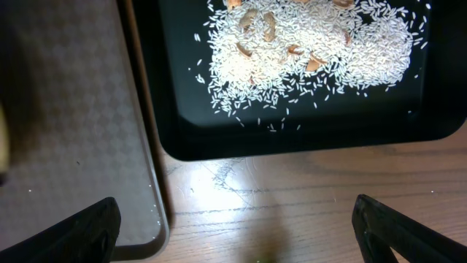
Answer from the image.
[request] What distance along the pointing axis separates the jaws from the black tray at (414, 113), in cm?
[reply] Approx. 15.5 cm
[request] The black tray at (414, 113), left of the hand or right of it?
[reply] Right
